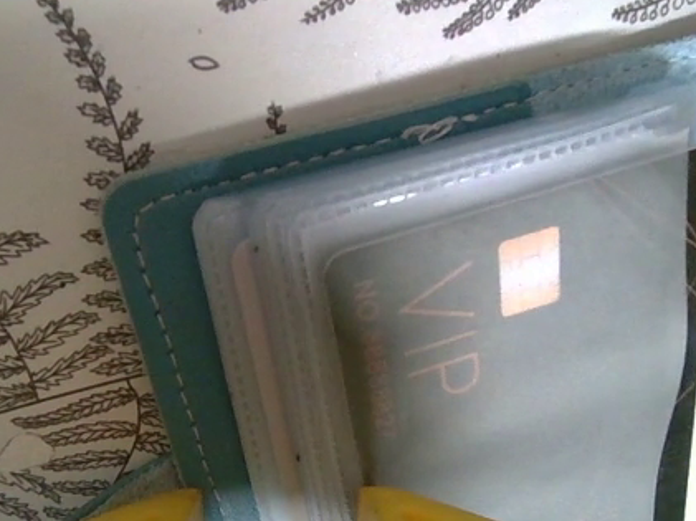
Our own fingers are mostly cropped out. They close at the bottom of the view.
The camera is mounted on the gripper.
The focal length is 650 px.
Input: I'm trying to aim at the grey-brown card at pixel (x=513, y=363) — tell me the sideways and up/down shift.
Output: Right by 32 millimetres, up by 23 millimetres.
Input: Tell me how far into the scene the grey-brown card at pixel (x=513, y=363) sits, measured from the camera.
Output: Approximately 88 millimetres.
